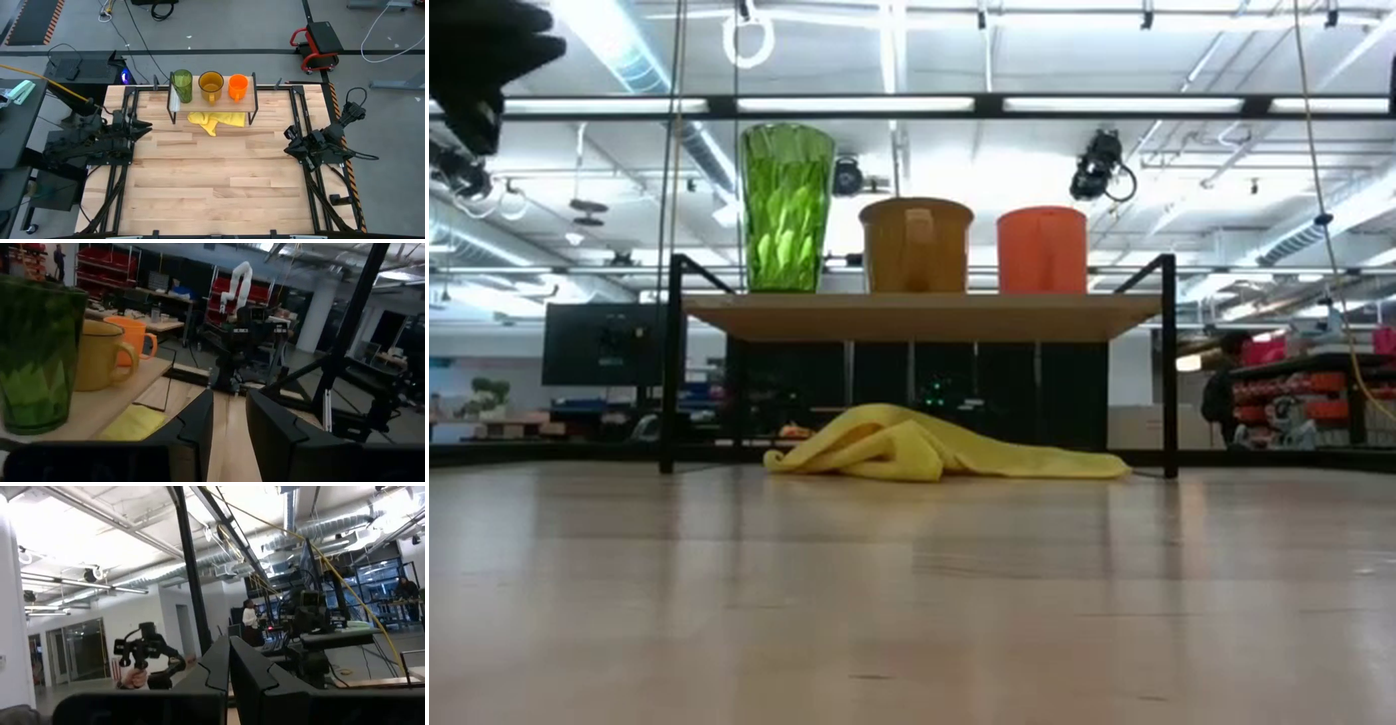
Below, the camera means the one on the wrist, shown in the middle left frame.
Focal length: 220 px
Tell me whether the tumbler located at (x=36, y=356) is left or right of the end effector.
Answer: The tumbler located at (x=36, y=356)? left.
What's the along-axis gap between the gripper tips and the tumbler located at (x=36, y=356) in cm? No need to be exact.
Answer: Approx. 10 centimeters.
